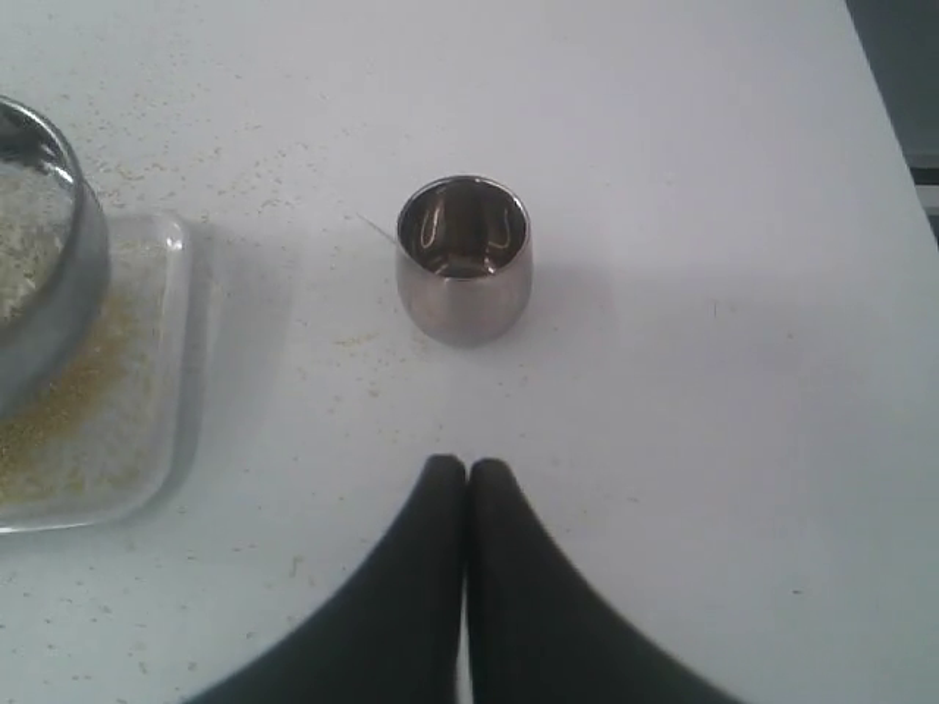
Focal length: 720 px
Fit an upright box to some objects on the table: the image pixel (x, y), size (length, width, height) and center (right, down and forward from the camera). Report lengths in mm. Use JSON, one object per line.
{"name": "stainless steel cup", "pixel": [464, 260], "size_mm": [68, 67, 77], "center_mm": [-3, -44, 395]}

